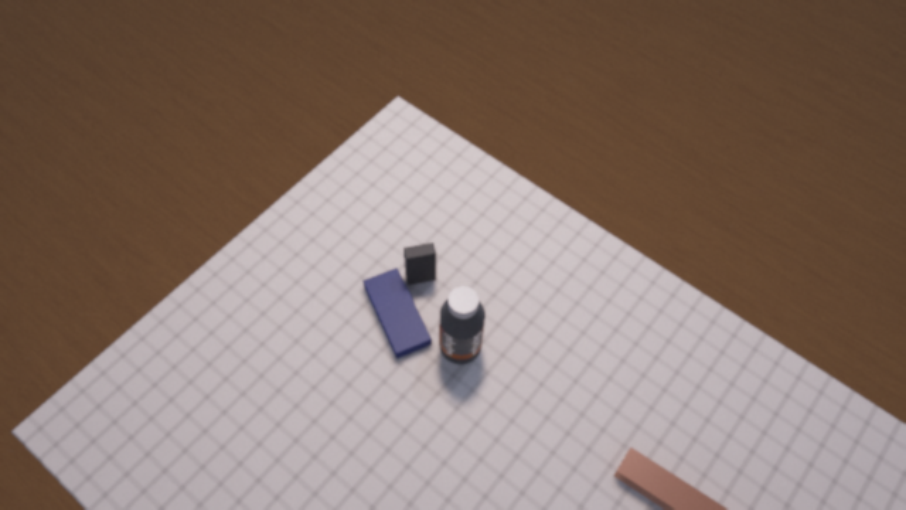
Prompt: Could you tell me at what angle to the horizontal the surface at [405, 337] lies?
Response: 0°.

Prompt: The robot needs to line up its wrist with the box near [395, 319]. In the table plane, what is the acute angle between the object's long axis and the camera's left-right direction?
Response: 65°.

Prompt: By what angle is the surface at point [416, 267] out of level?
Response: 90°.

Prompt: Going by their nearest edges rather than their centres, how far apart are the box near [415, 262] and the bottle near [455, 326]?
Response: 63 millimetres.

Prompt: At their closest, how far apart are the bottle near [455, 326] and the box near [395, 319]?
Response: 8 millimetres.

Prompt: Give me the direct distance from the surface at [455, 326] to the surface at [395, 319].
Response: 103 millimetres.

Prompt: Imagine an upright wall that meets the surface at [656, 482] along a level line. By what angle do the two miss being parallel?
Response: 90°.

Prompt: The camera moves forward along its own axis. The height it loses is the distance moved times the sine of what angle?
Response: 59°.

